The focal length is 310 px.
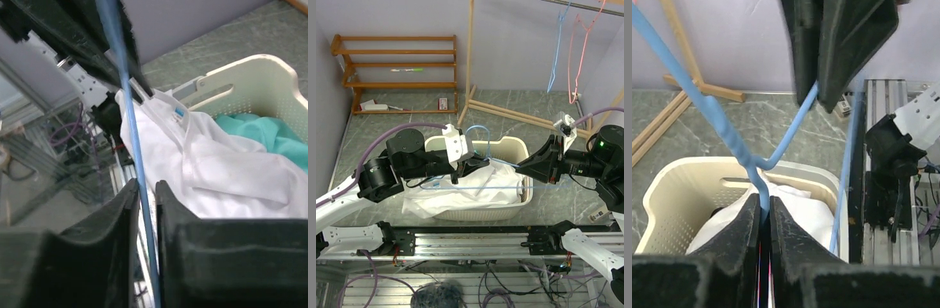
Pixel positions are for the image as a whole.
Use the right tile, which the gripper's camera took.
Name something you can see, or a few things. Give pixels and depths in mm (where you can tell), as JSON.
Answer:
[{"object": "shirt", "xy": [793, 202], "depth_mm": 352}, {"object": "hanger", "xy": [707, 107]}]

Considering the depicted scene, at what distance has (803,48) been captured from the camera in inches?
7.18

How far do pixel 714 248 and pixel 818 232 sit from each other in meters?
0.267

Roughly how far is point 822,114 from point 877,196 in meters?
0.247

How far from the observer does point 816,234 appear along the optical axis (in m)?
0.336

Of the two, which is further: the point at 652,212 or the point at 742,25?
the point at 742,25

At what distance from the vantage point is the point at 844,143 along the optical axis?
66.9cm

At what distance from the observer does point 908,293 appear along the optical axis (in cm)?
3.2

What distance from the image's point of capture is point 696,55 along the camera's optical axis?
2.570 ft

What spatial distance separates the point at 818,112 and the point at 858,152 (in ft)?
0.477

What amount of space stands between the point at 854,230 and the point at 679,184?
314 mm

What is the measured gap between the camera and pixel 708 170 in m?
0.439

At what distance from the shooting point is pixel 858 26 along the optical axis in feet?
0.579

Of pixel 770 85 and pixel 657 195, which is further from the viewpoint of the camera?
pixel 770 85

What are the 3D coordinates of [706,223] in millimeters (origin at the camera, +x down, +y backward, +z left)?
(92, -397, 104)

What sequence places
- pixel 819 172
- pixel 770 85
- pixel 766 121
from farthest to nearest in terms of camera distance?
pixel 770 85, pixel 766 121, pixel 819 172

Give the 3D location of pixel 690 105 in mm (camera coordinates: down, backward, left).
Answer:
(-125, -795, 251)

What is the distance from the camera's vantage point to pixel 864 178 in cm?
61.2
